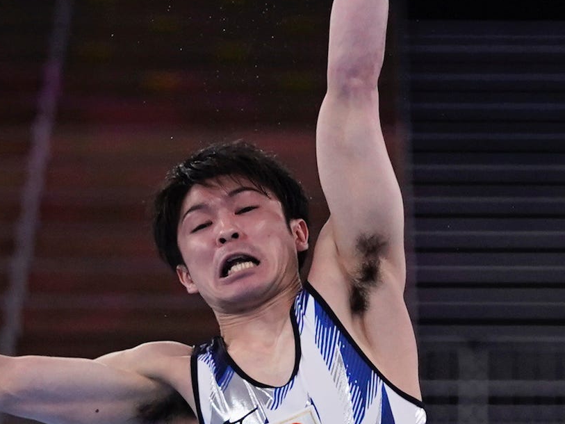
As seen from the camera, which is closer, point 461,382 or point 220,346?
point 220,346

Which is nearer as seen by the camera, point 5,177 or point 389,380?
point 389,380

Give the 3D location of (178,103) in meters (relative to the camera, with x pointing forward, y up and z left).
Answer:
(23.79, 0.82, 0.78)

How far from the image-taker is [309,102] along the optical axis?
23.4 meters

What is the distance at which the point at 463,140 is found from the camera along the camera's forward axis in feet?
74.8

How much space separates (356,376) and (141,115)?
56.4 feet

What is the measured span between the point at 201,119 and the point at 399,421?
16766mm

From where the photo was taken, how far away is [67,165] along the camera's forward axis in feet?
78.0

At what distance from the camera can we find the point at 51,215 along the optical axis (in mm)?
23098

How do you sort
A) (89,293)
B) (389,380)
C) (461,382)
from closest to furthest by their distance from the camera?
(389,380) < (461,382) < (89,293)

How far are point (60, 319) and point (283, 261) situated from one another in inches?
540

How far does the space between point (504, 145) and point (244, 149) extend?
49.9 ft

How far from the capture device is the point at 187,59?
79.9 ft

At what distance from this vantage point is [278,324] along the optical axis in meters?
7.22

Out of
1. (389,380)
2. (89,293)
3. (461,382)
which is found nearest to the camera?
(389,380)

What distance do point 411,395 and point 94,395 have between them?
2.55 feet

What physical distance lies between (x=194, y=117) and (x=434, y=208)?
2681 millimetres

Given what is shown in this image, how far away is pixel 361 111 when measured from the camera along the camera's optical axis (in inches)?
272

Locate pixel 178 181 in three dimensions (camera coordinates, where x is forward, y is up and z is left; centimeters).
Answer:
(751, 7, 25)

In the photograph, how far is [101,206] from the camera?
2321 centimetres

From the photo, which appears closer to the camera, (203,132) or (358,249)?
(358,249)

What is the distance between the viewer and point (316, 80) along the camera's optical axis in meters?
23.5

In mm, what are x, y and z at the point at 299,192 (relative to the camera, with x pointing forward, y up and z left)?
(7694, 46, -41)
